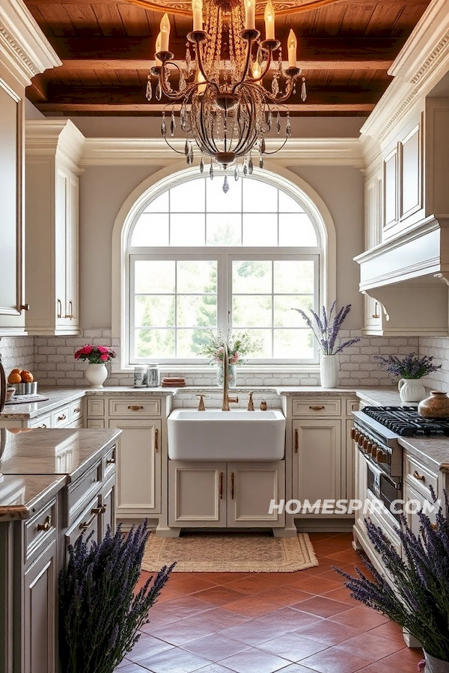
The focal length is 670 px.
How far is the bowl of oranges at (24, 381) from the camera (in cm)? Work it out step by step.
Edges: (7, 382), (36, 382)
True size ~ 18.9 cm
Size in the image = 36 - 7 = 29 px
Depth = focal length * true size / size in the image = 670 * 18.9 / 29 = 436.7 cm
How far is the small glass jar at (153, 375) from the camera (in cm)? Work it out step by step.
Edges: (153, 365), (153, 387)
True size ~ 16.9 cm
Size in the image = 387 - 365 = 22 px
Depth = focal length * true size / size in the image = 670 * 16.9 / 22 = 514.7 cm
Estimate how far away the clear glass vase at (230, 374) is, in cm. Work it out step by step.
Edges: (228, 363), (228, 388)
True size ~ 18.9 cm
Size in the image = 388 - 363 = 25 px
Depth = focal length * true size / size in the image = 670 * 18.9 / 25 = 506.5 cm
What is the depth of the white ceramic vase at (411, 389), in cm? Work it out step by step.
Edges: (398, 391), (425, 391)
True size ~ 17.5 cm
Size in the image = 425 - 398 = 27 px
Depth = focal length * true size / size in the image = 670 * 17.5 / 27 = 434.3 cm
